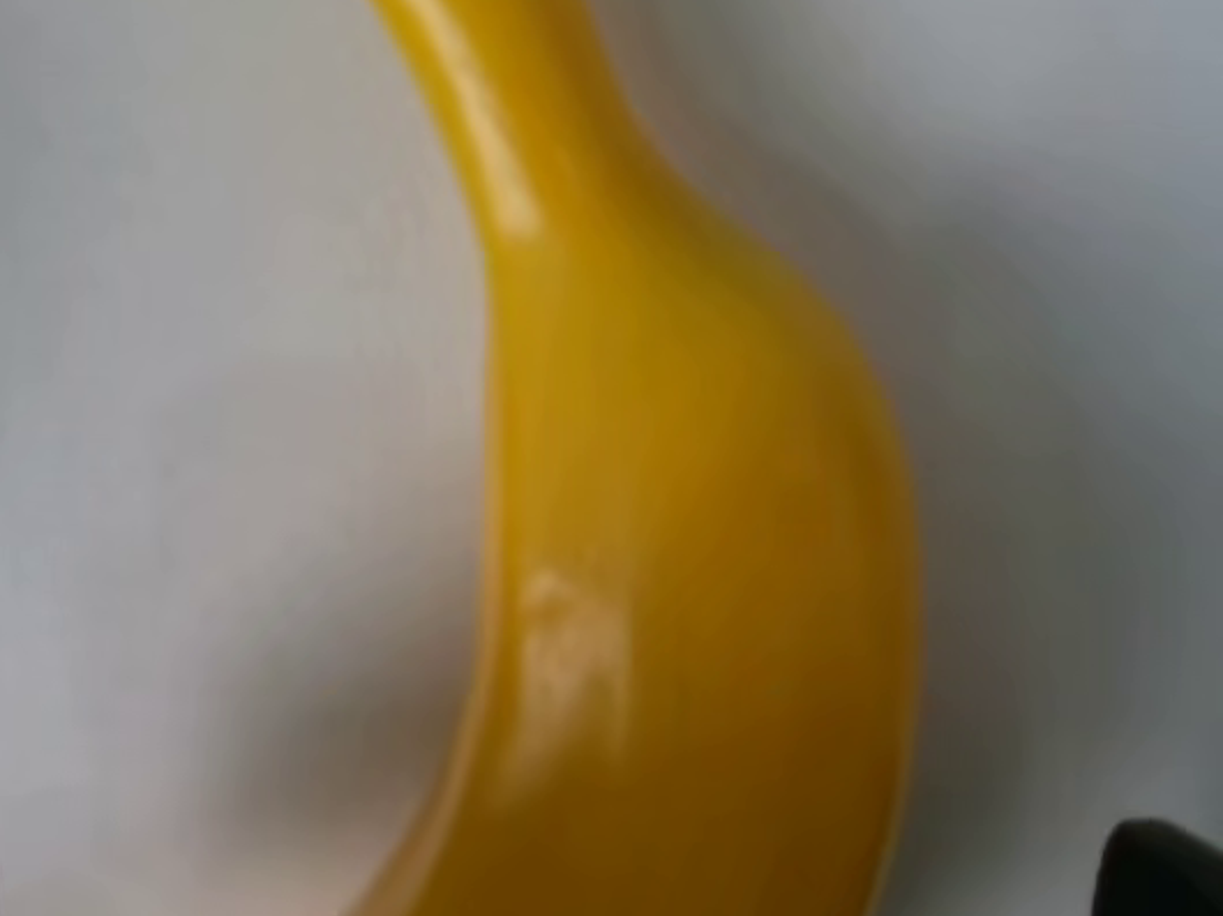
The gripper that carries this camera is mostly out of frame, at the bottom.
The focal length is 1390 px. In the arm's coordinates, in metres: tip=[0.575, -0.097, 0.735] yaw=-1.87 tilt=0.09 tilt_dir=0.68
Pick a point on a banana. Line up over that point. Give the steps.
Banana: at (718, 649)
Spot straight below the gripper: (533, 875)
Offset right in the picture ≈ 0.015 m
Offset up in the picture ≈ 0.021 m
Picture right, in the arm's axes = (cos(yaw), sin(yaw)) = (cos(-1.87), sin(-1.87)) = (-0.295, -0.956)
Picture up, in the arm's axes = (-sin(yaw), cos(yaw)) = (0.956, -0.295)
Move = offset right · picture right + offset up · picture up = 0.015 · (-0.295, -0.956) + 0.021 · (0.956, -0.295) = (0.016, -0.021) m
New position = tip + move = (0.575, -0.097) + (0.016, -0.021) = (0.591, -0.118) m
Distance to move = √(0.016² + (-0.021)²) = 0.026 m
Lined up already (within 0.02 m)? 0.026 ≥ 0.02, so no
